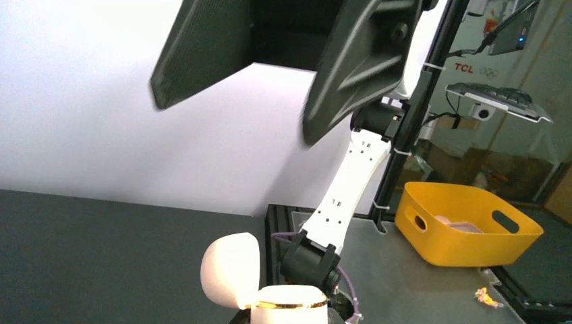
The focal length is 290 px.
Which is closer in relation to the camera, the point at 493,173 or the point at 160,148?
the point at 160,148

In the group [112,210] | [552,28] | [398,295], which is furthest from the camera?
[552,28]

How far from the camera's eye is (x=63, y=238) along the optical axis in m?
0.541

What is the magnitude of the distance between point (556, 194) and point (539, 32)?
175.1cm

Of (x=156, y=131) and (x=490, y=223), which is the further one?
(x=490, y=223)

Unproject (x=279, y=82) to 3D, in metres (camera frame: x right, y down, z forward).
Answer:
(-0.019, -0.176, 0.635)

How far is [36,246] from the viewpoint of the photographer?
515 mm

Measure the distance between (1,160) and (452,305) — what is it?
1010mm

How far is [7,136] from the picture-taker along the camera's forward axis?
0.626m

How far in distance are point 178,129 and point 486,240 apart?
72.6 centimetres

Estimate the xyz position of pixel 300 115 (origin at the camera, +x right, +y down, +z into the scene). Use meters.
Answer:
(0.027, -0.112, 0.672)

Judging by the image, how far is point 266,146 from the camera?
0.698 metres

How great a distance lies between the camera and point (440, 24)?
0.609 meters

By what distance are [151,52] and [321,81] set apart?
602 mm

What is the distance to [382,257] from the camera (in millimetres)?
672

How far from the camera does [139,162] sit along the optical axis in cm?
68.1

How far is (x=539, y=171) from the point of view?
2997 mm
